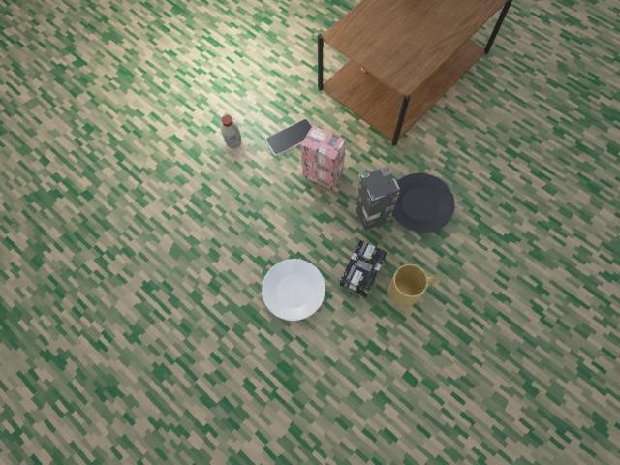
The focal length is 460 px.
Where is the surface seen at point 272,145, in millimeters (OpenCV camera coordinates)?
(-110, -255, 1355)

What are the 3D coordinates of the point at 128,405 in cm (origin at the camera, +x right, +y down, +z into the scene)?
(-43.7, 41.6, 110.7)

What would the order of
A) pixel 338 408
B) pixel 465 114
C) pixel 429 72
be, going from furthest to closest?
pixel 465 114, pixel 429 72, pixel 338 408

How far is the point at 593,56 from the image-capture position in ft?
4.78

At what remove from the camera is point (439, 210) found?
4.164ft

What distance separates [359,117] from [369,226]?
1.194 feet

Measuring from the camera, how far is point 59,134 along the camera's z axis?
1.40 meters

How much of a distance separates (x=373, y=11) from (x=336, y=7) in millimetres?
343

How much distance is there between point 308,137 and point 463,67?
2.019 ft

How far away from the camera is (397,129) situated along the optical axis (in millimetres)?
1277

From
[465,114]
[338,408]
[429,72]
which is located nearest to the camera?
[338,408]

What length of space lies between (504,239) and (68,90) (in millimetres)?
1387

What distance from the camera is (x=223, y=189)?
131.5 cm

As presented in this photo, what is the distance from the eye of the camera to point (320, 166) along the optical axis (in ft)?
3.99

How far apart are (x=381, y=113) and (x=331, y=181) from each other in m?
0.29

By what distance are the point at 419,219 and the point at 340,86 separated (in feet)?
1.61

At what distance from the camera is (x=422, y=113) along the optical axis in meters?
1.38

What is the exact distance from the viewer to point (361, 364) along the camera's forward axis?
1129 mm

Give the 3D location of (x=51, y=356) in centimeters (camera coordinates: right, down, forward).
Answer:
(-64.6, 31.2, 115.4)

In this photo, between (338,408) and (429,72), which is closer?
(338,408)

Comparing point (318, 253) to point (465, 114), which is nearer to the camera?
point (318, 253)

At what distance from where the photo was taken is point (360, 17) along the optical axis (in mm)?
1257

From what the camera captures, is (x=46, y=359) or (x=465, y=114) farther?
(x=465, y=114)
